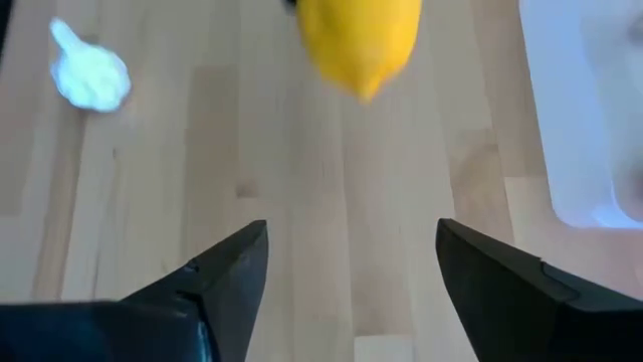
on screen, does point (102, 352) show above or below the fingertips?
below
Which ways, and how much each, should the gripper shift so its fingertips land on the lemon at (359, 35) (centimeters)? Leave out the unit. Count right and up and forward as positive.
[+0.4, +6.3, +3.6]
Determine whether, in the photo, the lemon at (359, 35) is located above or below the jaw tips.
above
